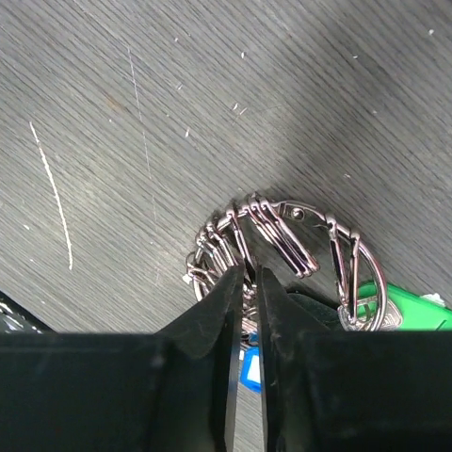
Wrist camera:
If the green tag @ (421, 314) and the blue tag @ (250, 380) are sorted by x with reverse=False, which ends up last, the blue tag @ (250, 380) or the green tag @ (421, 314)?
The green tag.
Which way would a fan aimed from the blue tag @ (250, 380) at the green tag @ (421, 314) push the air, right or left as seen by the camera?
Right.
